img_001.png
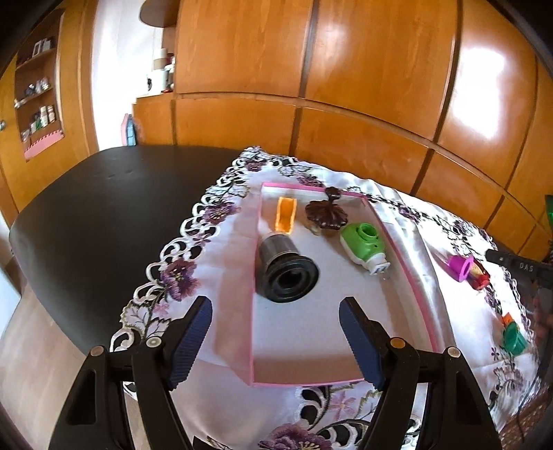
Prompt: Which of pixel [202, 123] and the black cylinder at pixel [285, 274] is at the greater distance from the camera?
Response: Pixel [202, 123]

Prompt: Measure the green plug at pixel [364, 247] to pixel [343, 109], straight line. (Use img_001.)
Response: 396 millimetres

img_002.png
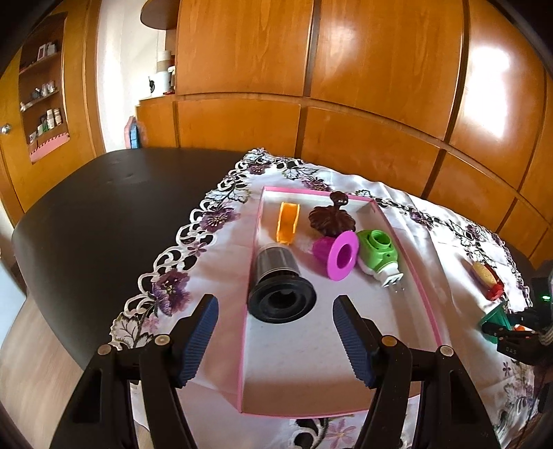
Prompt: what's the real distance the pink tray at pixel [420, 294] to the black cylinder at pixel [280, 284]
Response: 162 millimetres

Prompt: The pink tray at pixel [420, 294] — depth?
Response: 193 millimetres

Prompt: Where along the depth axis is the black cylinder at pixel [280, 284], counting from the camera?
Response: 168 millimetres

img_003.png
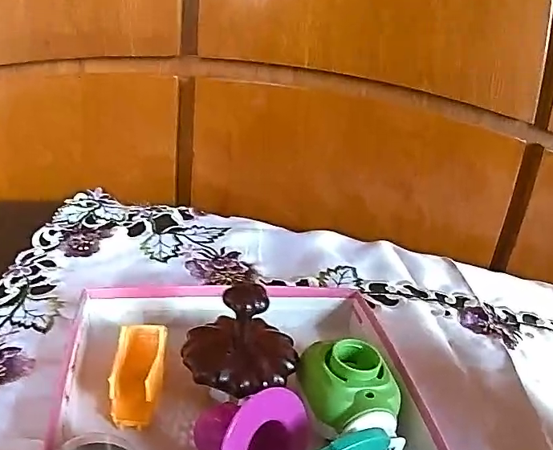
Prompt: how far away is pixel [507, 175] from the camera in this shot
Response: 527 millimetres

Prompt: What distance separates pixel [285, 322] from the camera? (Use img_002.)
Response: 190 millimetres

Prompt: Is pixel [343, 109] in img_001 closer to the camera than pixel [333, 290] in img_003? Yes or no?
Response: No

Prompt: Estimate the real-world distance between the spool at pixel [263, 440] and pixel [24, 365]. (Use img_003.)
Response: 165 millimetres

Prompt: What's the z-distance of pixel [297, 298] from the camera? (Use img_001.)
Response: 217 millimetres

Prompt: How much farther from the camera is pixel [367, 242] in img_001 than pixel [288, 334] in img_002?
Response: 67 millimetres

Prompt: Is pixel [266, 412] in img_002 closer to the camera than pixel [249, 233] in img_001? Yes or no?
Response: Yes

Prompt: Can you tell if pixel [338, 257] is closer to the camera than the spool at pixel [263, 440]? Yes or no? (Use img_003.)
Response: No

